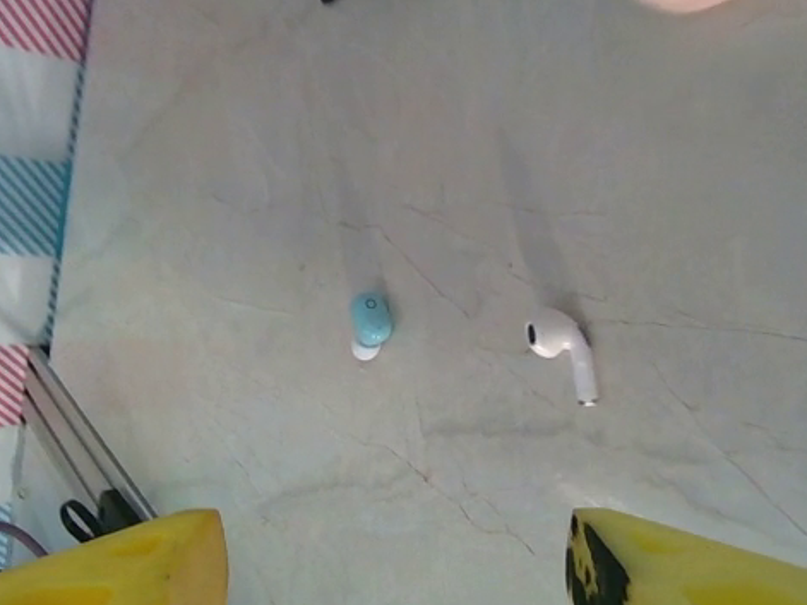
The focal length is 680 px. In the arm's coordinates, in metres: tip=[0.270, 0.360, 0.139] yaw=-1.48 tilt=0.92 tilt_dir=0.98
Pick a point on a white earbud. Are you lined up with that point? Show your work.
White earbud: at (559, 333)
Spot straight below the gripper: (728, 438)
Error right in the picture ≈ -0.045 m
Error up in the picture ≈ 0.029 m
Picture right, in the arm's axes = (cos(yaw), sin(yaw)) = (cos(-1.48), sin(-1.48)) = (0.091, -0.996)
Picture up, in the arm's axes = (-sin(yaw), cos(yaw)) = (0.996, 0.091)
Move = error right · picture right + error up · picture up = -0.045 · (0.091, -0.996) + 0.029 · (0.996, 0.091) = (0.025, 0.047) m
Goal = tip + move = (0.270, 0.360) + (0.025, 0.047) = (0.295, 0.407) m
Length of the move = √(0.025² + 0.047²) = 0.053 m
Lined up (within 0.02 m)? 0.053 ≥ 0.02, so no
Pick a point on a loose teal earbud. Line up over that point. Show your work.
Loose teal earbud: at (370, 326)
Spot straight below the gripper: (728, 438)
Error right in the picture ≈ -0.129 m
Error up in the picture ≈ 0.034 m
Picture right, in the arm's axes = (cos(yaw), sin(yaw)) = (cos(-1.48), sin(-1.48)) = (0.091, -0.996)
Picture up, in the arm's axes = (-sin(yaw), cos(yaw)) = (0.996, 0.091)
Move = error right · picture right + error up · picture up = -0.129 · (0.091, -0.996) + 0.034 · (0.996, 0.091) = (0.022, 0.132) m
Goal = tip + move = (0.270, 0.360) + (0.022, 0.132) = (0.292, 0.492) m
Length of the move = √(0.022² + 0.132²) = 0.134 m
Already lined up (within 0.02 m)? 0.134 ≥ 0.02, so no
